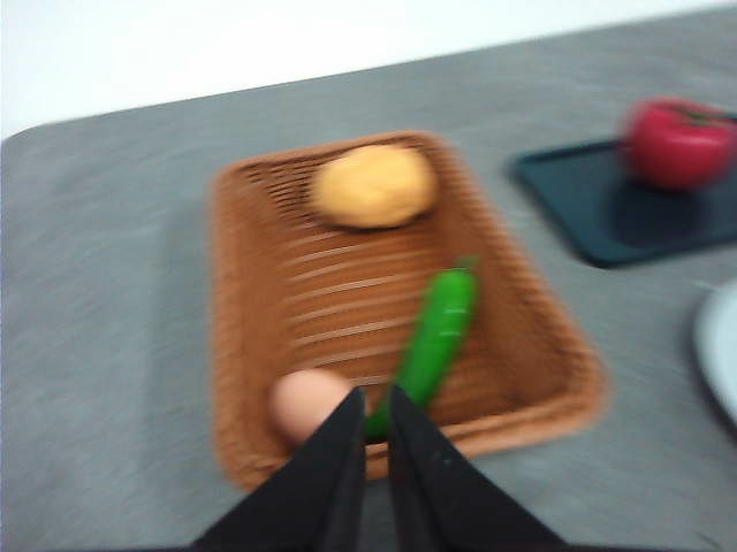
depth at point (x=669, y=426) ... 12.2 inches
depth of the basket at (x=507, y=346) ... 12.8 inches
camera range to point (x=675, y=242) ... 16.5 inches
